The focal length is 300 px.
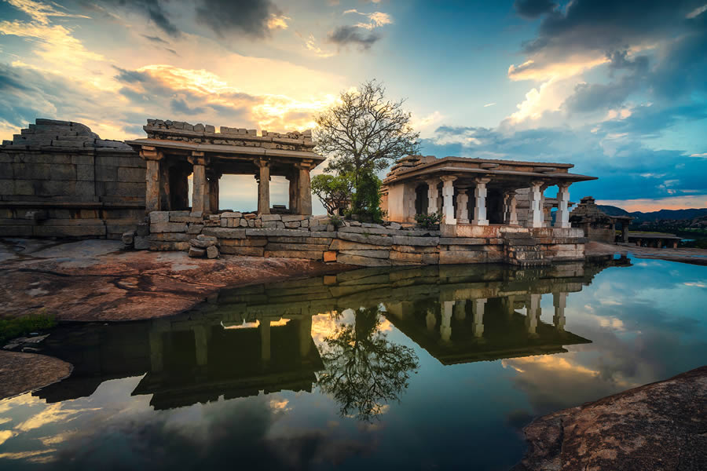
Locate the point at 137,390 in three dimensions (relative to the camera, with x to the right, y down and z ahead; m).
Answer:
(-2.62, 1.88, 3.59)

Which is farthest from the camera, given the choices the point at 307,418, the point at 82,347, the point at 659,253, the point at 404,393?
the point at 659,253

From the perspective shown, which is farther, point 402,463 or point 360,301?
point 360,301

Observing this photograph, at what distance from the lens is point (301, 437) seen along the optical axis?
2883 mm

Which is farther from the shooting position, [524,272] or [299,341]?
[524,272]

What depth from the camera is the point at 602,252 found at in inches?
727

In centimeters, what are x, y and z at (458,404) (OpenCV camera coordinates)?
(122, 198, 346)

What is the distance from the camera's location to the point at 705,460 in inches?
80.8

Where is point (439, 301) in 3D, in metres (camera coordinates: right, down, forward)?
(2.35, 1.81, 8.09)

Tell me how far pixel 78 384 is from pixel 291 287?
18.4 feet

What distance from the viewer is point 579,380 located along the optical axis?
404 cm

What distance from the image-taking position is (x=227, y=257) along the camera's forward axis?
10.9m

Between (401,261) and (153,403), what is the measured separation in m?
10.8

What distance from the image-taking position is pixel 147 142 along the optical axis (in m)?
11.2

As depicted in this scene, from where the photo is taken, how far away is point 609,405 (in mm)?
3078

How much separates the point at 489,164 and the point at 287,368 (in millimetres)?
14151

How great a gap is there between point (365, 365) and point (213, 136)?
11.4m

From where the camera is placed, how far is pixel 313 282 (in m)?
9.88

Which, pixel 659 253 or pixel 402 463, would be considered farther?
pixel 659 253

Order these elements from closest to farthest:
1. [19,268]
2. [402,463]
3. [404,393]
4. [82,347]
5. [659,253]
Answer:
1. [402,463]
2. [404,393]
3. [82,347]
4. [19,268]
5. [659,253]

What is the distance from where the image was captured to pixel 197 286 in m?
8.24

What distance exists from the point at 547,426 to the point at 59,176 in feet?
58.1

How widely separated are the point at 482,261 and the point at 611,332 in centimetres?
847
